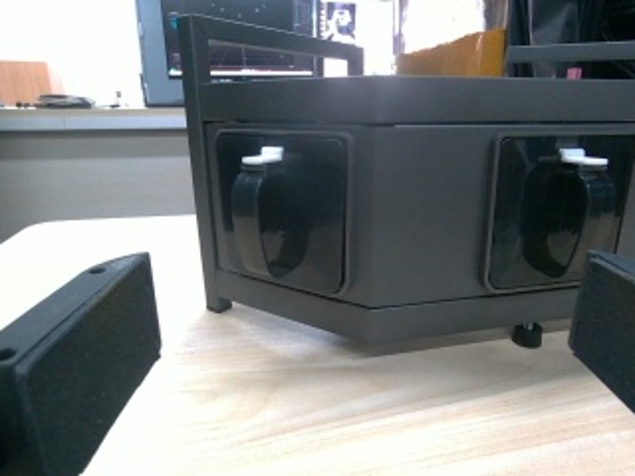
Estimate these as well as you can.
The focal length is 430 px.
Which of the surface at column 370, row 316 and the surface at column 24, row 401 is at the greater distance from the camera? the surface at column 370, row 316
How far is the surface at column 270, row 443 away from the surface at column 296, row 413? approximately 2.0 centimetres
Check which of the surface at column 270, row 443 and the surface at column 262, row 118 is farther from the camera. the surface at column 262, row 118
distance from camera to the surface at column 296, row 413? approximately 18.7 centimetres
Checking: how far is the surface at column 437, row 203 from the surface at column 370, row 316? approximately 6.3 centimetres
